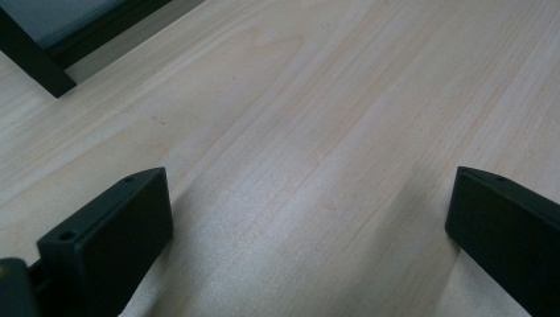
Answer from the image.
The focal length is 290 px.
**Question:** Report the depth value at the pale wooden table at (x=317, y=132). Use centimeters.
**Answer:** 15.2cm

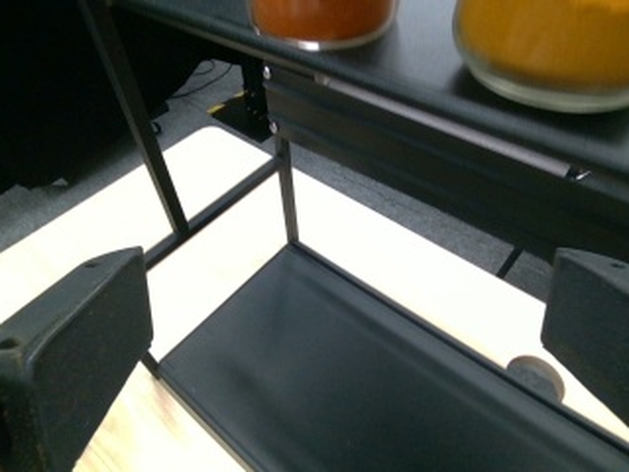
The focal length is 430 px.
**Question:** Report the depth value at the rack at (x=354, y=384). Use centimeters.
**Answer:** 36.9cm

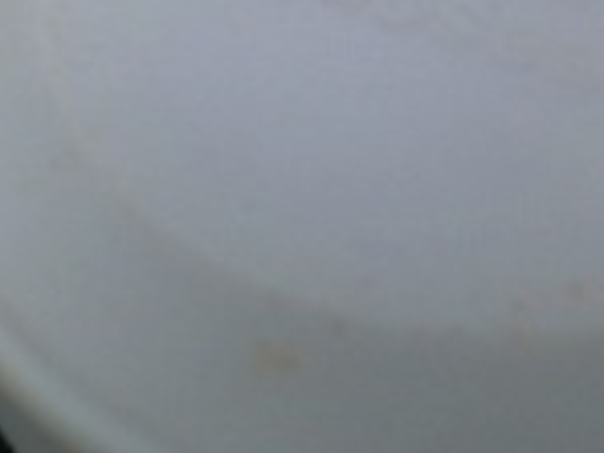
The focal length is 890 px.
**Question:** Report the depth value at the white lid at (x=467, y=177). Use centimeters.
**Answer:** 6.8cm

